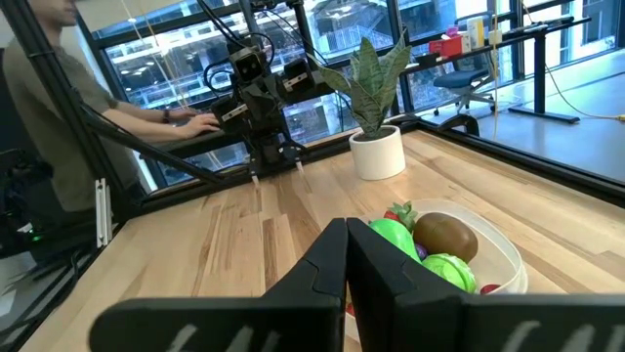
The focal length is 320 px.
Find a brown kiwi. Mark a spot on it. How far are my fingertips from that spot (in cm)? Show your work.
Where the fingertips would meet: pixel (348, 232), depth ≈ 10.9 cm
Brown kiwi: pixel (445, 236), depth ≈ 30.7 cm
Ahead = object depth - fingertip depth = 30.7 - 10.9 = 19.8 cm
Right of the fingertips ≈ 11.4 cm
Down from the fingertips ≈ 3.8 cm
Total distance = sqrt(ahead^2 + right^2 + down^2) = sqrt(19.8^2 + 11.4^2 + 3.8^2) = 23.2 cm
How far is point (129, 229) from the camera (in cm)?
66.9
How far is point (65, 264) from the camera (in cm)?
56.7
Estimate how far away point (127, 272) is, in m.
0.50
